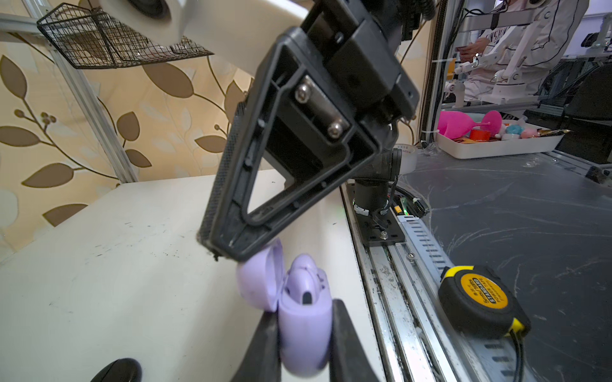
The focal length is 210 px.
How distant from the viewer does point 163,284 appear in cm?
33.8

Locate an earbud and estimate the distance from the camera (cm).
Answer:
[303,281], 8.3 cm

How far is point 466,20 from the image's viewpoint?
1.738 ft

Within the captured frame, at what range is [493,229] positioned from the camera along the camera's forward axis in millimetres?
357

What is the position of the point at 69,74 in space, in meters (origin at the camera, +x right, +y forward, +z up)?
(-0.661, 0.595, 0.303)

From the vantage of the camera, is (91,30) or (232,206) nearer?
(232,206)

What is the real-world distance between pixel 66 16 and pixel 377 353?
92.3 cm

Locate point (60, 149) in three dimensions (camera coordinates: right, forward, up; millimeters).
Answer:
(-663, 575, 104)

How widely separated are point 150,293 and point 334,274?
0.283 m

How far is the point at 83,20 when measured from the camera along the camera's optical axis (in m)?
0.506

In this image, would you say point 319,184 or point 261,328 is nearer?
point 261,328

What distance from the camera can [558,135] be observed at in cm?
55.2

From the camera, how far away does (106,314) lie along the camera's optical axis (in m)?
0.304

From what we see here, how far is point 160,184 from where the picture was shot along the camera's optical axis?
0.668 meters

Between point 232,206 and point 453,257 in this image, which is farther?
point 453,257

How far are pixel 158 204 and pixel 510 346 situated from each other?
695 millimetres

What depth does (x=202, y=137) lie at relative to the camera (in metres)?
0.707

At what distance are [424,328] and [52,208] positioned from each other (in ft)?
2.781
